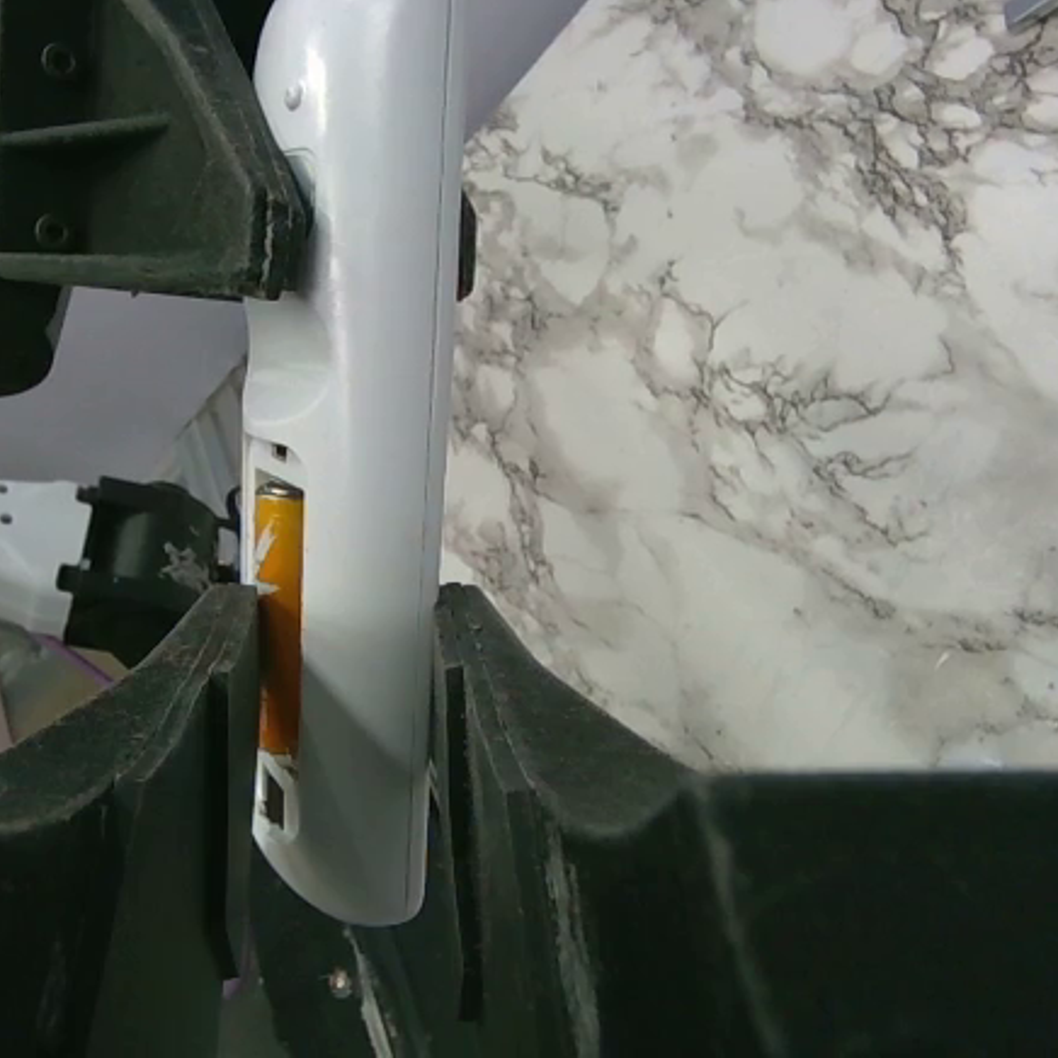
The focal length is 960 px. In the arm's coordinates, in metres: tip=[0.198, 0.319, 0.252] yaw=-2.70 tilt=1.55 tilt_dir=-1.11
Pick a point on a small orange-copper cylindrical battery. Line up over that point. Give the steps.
Small orange-copper cylindrical battery: pixel (280, 505)
Going straight down, the gripper lands at: (906, 899)
Gap right in the picture: about 0.007 m (measured in the arm's xy plane; from this camera angle, the point appears left of the landing spot)
Gap up in the picture: about 0.005 m
Picture right, in the arm's axes = (cos(yaw), sin(yaw)) = (cos(-2.70), sin(-2.70)) = (-0.904, -0.427)
Picture up, in the arm's axes = (-sin(yaw), cos(yaw)) = (0.427, -0.904)
Move = gap right * picture right + gap up * picture up = 0.007 * (-0.904, -0.427) + 0.005 * (0.427, -0.904) = (-0.004, -0.008) m
Target = tip + move = (0.198, 0.319) + (-0.004, -0.008) = (0.194, 0.311) m
Distance to move = sqrt((-0.004)^2 + (-0.008)^2) = 0.009 m
Already lined up (within 0.02 m)? 0.009 < 0.02, so yes
